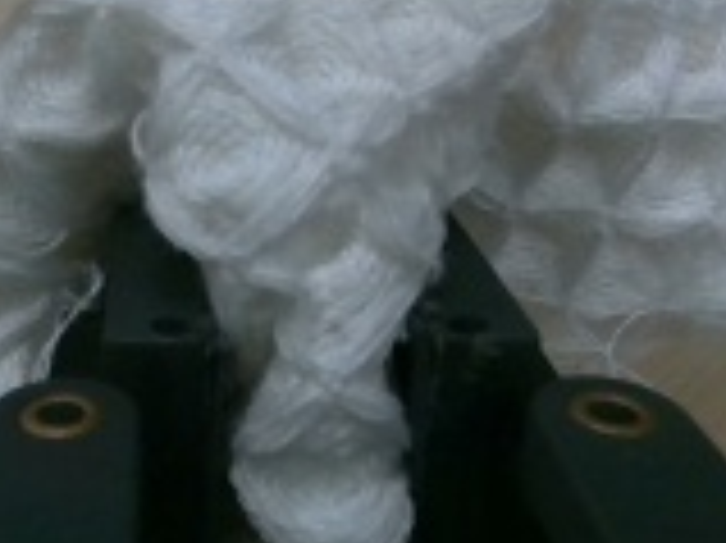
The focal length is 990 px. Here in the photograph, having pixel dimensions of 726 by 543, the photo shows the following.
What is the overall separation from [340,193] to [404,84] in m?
0.011

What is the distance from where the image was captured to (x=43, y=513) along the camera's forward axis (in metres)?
0.061

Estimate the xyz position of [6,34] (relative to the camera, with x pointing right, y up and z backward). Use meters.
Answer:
(-0.033, 0.022, -0.086)

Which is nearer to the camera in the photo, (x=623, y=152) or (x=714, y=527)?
(x=714, y=527)

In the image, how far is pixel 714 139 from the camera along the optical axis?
0.344 ft

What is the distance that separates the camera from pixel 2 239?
92 millimetres

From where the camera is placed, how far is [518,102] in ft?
0.320

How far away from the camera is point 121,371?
0.253 ft

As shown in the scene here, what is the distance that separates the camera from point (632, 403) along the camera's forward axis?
7.8 centimetres

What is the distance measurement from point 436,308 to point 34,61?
0.136ft

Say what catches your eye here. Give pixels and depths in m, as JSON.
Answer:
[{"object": "cloth", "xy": [509, 70], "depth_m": 0.091}]

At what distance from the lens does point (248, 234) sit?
8.0 cm

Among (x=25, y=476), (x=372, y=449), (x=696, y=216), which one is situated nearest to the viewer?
(x=25, y=476)

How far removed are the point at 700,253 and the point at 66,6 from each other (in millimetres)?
70

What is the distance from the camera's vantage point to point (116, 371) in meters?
0.077

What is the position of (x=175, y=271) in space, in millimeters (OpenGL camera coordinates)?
(-17, 0, -88)

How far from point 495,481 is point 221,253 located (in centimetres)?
2.8

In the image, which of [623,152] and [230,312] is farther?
[623,152]
